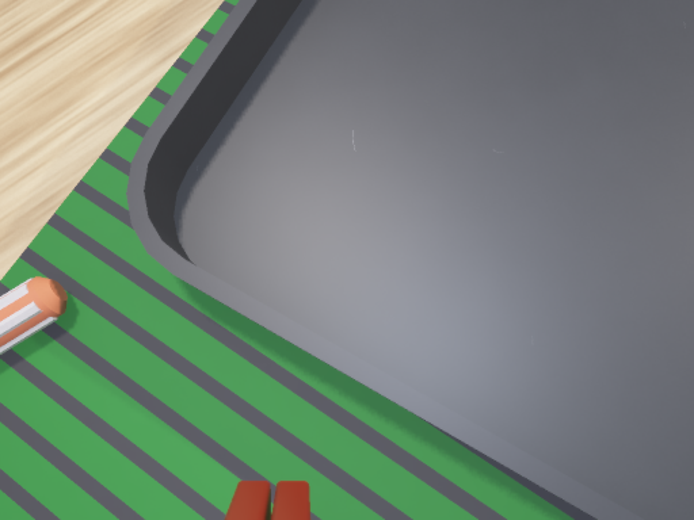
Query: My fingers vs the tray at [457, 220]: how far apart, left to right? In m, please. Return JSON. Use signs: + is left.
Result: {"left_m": -0.048}
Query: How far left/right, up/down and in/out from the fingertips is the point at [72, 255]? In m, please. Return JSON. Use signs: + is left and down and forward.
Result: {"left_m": 0.077, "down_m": -0.020, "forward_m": 0.095}
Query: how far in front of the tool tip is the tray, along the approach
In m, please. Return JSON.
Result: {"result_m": 0.085}
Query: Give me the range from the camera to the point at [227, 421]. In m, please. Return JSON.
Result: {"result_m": 0.155}
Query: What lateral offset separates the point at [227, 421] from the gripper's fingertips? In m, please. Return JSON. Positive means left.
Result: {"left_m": 0.022}
